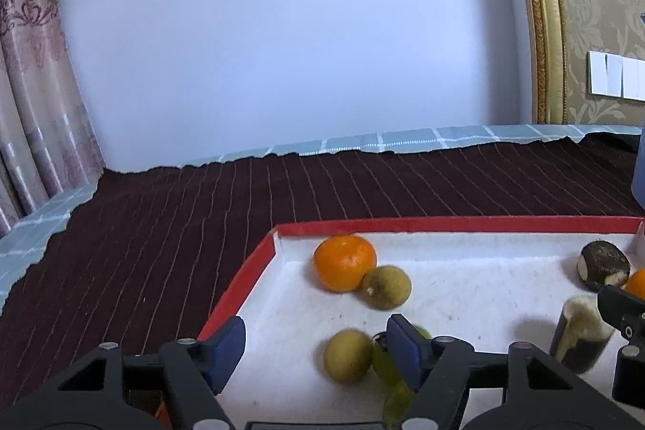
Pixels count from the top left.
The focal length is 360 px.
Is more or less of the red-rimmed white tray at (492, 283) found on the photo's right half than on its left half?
More.

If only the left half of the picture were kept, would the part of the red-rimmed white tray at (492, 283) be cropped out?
Yes.

